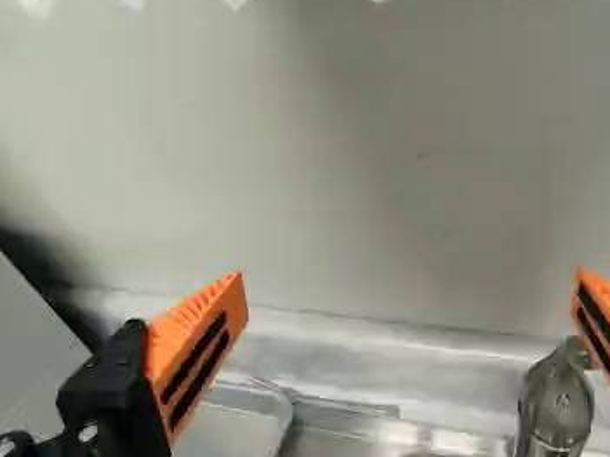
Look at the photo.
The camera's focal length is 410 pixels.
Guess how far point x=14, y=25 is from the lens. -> 35.4 cm.
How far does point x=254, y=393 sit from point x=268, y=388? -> 1.6 cm.
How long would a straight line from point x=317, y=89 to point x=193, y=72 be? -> 9.4 cm.
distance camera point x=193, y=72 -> 32.0 cm.
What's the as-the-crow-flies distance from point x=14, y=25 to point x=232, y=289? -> 30.9 cm.
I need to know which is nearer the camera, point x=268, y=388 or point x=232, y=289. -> Point x=232, y=289.
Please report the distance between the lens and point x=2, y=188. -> 51.3 cm.
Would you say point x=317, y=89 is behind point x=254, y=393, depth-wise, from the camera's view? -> Nope.
